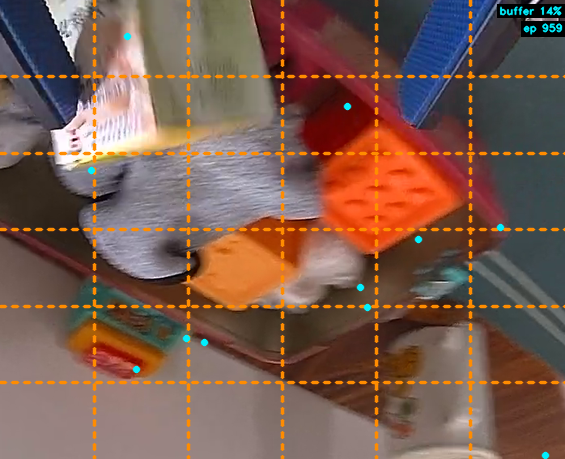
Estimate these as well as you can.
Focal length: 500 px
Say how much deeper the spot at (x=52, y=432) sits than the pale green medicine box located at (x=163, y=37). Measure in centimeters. 18.9
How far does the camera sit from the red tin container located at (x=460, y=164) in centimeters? 19.2
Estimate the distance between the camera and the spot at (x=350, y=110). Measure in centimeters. 20.1
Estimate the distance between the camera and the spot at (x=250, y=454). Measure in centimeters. 38.8
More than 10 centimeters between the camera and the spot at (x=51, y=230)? yes
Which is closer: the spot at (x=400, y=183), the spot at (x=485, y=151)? spot at (x=400, y=183)
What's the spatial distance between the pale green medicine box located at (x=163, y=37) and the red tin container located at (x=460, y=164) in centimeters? 13.3
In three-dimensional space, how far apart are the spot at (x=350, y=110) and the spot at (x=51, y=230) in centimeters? 17.2
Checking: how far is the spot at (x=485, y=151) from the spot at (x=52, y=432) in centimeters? 32.0
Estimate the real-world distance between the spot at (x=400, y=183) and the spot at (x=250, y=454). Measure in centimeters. 29.2
